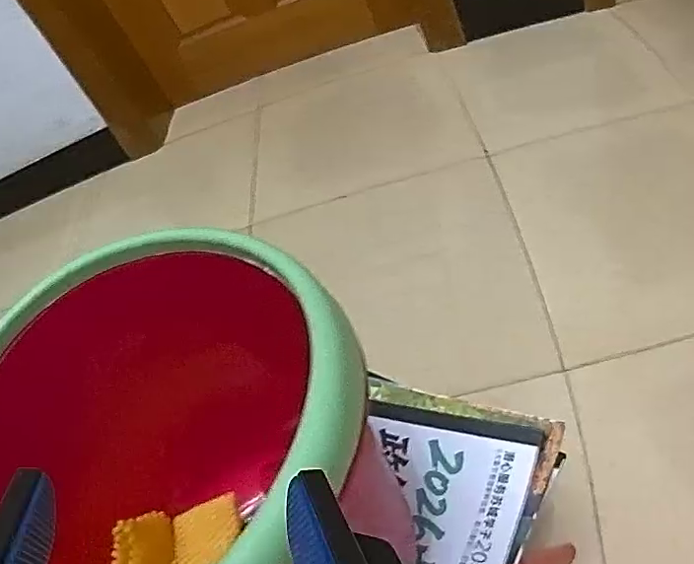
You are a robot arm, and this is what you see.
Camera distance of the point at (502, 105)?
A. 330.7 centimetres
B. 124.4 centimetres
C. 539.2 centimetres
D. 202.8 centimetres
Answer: B
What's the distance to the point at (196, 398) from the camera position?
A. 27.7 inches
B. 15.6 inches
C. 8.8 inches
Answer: B
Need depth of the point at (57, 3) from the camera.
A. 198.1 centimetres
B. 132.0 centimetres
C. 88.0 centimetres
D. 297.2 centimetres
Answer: B
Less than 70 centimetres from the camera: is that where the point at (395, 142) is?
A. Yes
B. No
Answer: B
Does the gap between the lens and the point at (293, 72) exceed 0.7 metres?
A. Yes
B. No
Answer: A
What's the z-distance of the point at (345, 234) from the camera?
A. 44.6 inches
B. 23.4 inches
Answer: A
